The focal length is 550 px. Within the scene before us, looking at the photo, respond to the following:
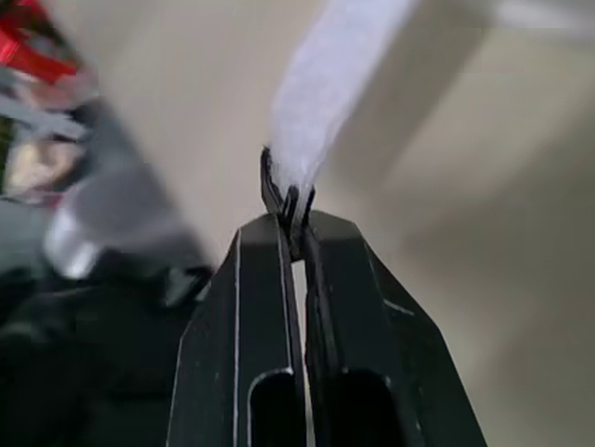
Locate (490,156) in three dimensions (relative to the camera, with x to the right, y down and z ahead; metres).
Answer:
(0.042, -0.015, 0.123)

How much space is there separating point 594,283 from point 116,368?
0.25 meters

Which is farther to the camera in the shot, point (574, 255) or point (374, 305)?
point (574, 255)

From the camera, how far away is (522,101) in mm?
121

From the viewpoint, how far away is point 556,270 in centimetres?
11.4

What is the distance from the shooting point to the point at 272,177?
0.357 ft

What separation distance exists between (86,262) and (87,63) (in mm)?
179

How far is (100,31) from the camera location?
0.715 feet

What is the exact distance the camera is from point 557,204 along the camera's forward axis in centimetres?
11.6

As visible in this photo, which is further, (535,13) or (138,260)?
(138,260)

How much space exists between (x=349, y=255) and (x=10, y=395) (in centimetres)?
23.3

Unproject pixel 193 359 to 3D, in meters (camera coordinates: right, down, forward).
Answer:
(-0.013, 0.017, 0.070)

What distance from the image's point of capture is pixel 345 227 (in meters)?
0.09

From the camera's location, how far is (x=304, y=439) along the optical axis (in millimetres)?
63

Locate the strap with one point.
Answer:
(369, 4)

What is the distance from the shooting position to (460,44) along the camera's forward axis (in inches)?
5.09

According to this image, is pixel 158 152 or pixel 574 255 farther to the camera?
pixel 158 152

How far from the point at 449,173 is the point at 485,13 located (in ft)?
0.12
